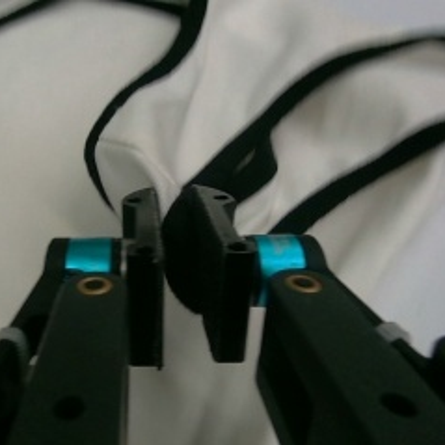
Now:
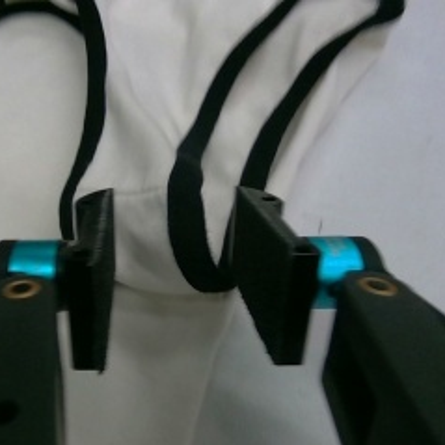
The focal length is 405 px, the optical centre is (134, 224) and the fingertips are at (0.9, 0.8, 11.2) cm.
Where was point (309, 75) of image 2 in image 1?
[408, 149]
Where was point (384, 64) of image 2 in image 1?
out of view
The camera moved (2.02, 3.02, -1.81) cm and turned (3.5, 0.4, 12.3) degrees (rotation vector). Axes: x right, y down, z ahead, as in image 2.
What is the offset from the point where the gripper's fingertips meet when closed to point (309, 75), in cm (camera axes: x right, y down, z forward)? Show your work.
Match in image 1: (408, 149)
Lens distortion: small
Without the rotation = (408, 149) rotated by (-3.5, -0.4, -12.3) degrees = (381, 119)
Parallax in x = 381 - 309 = 72 px
Pixels from centre = 381 - 134 = 247 px
Depth = (focal length * move right - pixels from centre * move ahead) / parallax = (405 * 2.02 - 247 * (-1.81)) / 72 = (818.1 - (-447.07)) / 72 = 1265.17 / 72 = 17.6 cm
Right of the camera = (x - centre x) * depth / focal length = (309 - 134) * 17.6 / 405 = 7.6 cm
Down from the camera = (y - centre y) * depth / focal length = (75 - 224) * 17.6 / 405 = -6.5 cm
Offset = (right, down, depth) - fingertips = (7.6, -6.5, 17.6) - (0.9, 0.8, 11.2) = (6.7, -7.3, 6.4) cm
Would the fingertips close on that exact spot? no
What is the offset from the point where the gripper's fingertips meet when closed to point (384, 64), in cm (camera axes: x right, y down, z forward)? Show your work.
Match in image 1: out of view, so can't triangulate
Estimated depth ~ 17.5 cm
Right of the camera = (x - centre x) * depth / focal length = (384 - 134) * 17.5 / 405 = 10.8 cm
Down from the camera = (y - centre y) * depth / focal length = (64 - 224) * 17.5 / 405 = -6.9 cm
Offset = (right, down, depth) - fingertips = (10.8, -6.9, 17.5) - (0.9, 0.8, 11.2) = (9.9, -7.7, 6.3) cm
Would the fingertips close on that exact spot? no
